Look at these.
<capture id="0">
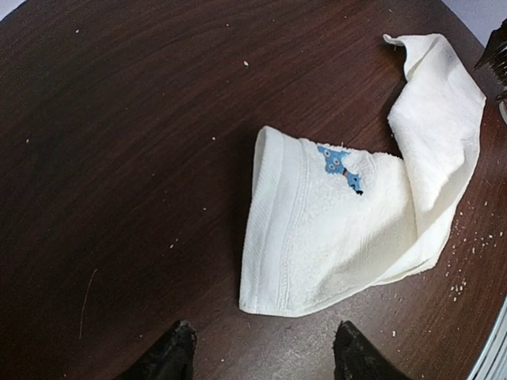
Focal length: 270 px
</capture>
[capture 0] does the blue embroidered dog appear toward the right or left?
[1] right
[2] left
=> 1
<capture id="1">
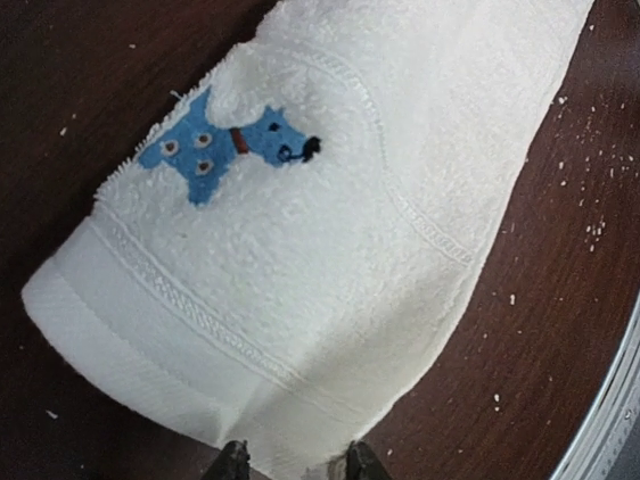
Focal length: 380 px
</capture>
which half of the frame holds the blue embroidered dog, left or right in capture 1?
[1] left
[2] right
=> 1
